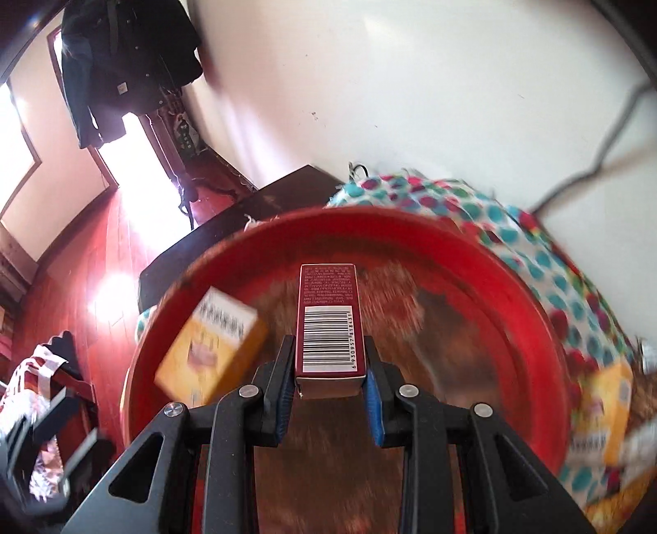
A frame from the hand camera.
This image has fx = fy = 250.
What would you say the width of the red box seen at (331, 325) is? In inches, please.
1.1
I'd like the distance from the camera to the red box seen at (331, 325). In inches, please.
4.1
